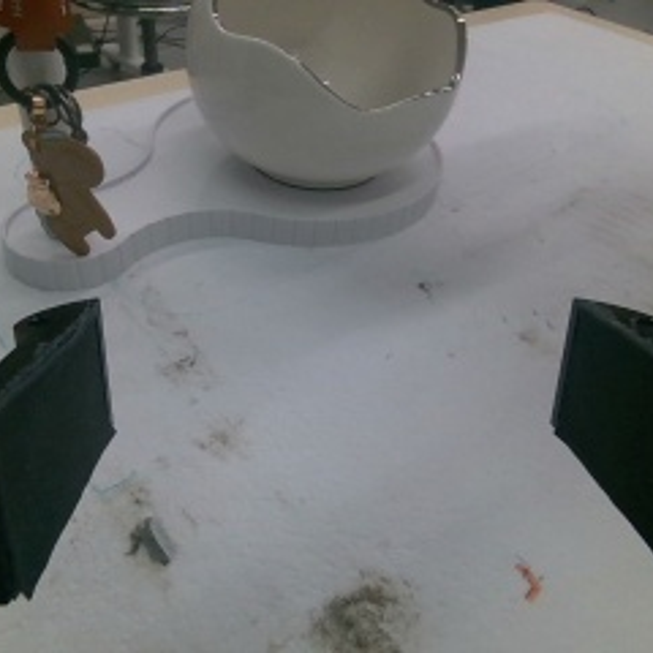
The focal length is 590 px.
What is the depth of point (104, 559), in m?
0.17
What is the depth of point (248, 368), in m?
0.23
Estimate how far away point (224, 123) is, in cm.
27.7
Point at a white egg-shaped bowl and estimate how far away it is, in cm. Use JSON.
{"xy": [281, 77], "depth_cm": 24.5}
